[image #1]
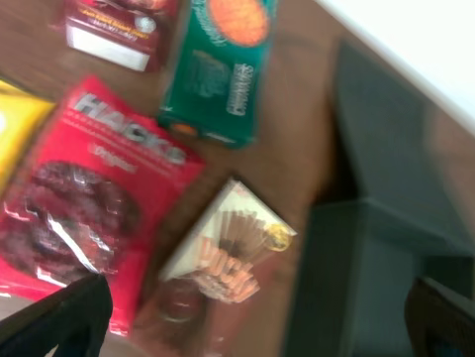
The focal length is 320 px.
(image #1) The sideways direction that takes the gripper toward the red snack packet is left.
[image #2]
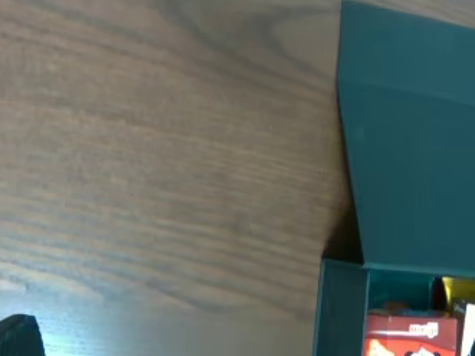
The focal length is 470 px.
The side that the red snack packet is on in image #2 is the right.
